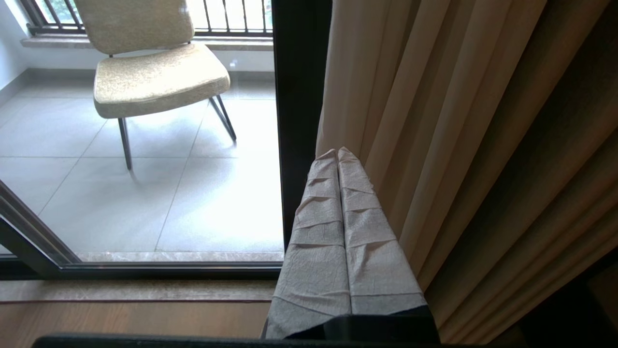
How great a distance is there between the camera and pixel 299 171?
85.6 cm

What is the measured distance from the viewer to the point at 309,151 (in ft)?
2.668

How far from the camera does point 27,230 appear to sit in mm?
1045

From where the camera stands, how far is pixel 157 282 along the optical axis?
124.1 cm

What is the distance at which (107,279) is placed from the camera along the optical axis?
4.066 ft

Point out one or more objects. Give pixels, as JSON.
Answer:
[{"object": "curtains", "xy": [459, 144]}, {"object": "wooden floor strip", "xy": [135, 316]}]

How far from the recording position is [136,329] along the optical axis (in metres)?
1.101
